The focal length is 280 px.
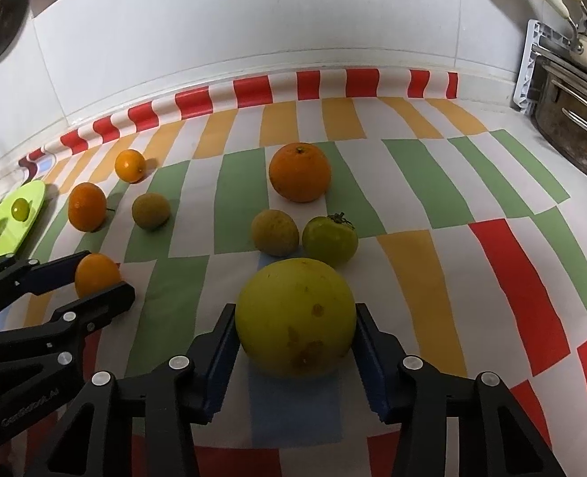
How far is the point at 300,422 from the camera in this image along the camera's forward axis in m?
0.098

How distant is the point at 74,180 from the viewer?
0.836ft

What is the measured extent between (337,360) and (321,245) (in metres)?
0.063

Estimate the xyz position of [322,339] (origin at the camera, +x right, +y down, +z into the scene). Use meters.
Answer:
(0.009, 0.032, 0.084)

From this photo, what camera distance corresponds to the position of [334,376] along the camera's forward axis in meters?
0.111

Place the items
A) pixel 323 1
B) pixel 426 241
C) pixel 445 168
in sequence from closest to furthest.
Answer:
1. pixel 426 241
2. pixel 445 168
3. pixel 323 1

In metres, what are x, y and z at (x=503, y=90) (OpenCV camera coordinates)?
(0.329, -0.232, 0.290)

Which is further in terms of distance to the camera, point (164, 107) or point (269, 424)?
point (164, 107)

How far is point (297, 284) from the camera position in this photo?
3.59 inches

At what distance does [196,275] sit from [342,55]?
302mm

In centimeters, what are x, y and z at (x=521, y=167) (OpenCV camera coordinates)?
(21.3, -6.6, 18.6)

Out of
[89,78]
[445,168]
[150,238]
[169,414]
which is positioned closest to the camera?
[169,414]

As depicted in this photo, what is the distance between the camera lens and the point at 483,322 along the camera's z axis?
116mm

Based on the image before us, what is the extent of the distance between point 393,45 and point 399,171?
212 mm

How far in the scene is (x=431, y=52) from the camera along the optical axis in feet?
0.905

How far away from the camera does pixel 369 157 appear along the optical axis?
217 millimetres

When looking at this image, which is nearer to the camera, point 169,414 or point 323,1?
point 169,414

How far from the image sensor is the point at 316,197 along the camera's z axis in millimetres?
179

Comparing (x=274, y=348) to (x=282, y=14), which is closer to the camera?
(x=274, y=348)

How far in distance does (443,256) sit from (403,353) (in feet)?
0.296

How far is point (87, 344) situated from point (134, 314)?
0.132ft

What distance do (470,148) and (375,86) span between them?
0.472 feet

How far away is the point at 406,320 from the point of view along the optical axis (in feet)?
0.410
